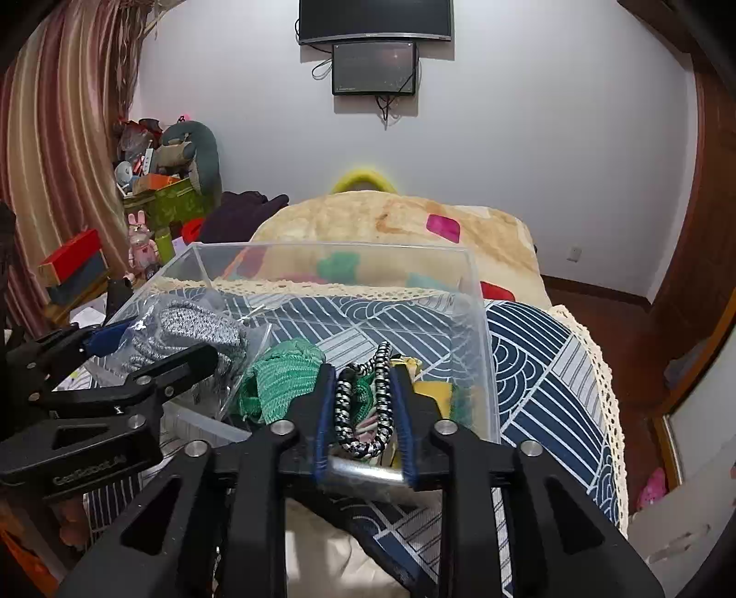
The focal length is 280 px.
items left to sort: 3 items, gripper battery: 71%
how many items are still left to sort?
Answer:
There are 3 items left to sort.
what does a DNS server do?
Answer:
It translates domain names into IP addresses so computers can find each other on a network.
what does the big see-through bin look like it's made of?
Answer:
clear plastic
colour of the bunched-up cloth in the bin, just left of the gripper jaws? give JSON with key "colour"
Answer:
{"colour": "green"}
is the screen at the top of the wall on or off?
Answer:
off
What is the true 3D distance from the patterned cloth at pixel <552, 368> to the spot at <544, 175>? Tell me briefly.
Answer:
Straight line: 57.6 inches.
